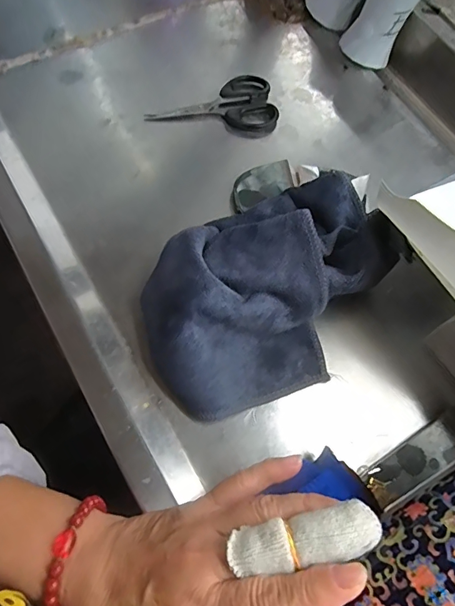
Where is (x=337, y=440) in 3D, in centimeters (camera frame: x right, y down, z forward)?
(8.3, 10.3, 32.3)

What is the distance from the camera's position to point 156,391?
33.2 centimetres

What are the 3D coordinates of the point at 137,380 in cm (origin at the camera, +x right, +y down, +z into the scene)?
(-6.9, 6.0, 33.3)

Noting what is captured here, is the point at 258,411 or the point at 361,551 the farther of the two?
the point at 258,411

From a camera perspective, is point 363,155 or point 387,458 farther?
point 363,155

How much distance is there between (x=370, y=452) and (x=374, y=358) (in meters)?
0.084

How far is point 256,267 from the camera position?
12.41 inches

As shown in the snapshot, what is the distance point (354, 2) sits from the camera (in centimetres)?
48.6

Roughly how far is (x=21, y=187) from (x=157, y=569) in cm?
32.5

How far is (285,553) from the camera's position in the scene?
204 mm

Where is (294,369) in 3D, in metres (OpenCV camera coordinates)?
(0.053, 0.053, 0.341)

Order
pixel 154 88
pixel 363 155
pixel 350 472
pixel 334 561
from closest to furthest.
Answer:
pixel 334 561 < pixel 350 472 < pixel 363 155 < pixel 154 88

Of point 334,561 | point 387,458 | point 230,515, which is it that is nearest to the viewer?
point 334,561

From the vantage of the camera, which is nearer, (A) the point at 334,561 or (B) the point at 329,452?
(A) the point at 334,561

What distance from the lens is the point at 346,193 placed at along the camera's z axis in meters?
0.359

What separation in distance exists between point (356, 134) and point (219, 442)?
0.337 meters

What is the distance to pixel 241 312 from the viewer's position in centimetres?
31.1

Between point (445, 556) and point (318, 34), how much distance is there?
0.530m

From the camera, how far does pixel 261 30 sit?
530mm

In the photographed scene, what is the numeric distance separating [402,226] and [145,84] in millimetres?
351

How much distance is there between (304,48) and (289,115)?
0.111m

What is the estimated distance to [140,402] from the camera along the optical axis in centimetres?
32.3

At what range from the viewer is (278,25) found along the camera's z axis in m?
0.528
